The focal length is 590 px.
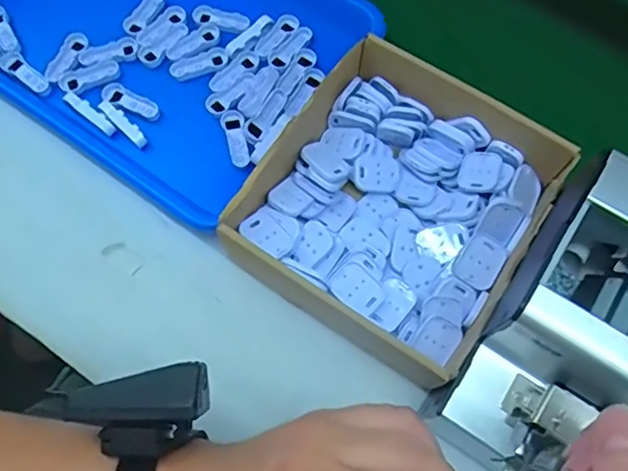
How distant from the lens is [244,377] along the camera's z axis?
0.44 meters

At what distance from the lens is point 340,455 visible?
0.26m

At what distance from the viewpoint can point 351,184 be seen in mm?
473

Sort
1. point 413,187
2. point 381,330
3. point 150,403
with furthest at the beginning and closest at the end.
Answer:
point 413,187 > point 381,330 > point 150,403

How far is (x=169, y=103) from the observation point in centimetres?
50.9

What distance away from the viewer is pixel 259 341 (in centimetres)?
44.5

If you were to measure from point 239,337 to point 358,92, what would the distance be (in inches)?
8.47

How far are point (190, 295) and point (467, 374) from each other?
8.32 inches

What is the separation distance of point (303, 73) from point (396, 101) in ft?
0.30

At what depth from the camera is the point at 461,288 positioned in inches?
16.58

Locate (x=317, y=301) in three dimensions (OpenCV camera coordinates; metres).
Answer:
(0.002, 0.049, 0.436)

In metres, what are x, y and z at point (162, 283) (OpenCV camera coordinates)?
(-0.117, 0.037, 0.451)

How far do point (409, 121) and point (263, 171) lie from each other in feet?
0.43

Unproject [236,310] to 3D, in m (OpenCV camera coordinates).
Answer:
(-0.060, 0.058, 0.448)

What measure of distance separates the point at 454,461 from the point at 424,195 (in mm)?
198

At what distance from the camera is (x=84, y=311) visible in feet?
1.46

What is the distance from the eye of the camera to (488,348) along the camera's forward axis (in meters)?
0.37

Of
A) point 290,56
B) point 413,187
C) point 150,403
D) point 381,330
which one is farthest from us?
point 290,56

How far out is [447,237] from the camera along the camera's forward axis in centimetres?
44.5

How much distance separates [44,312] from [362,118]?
0.29 metres

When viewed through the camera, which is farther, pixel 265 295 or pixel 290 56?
pixel 290 56

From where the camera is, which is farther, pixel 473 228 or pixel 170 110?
pixel 170 110

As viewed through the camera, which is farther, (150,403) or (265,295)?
(265,295)
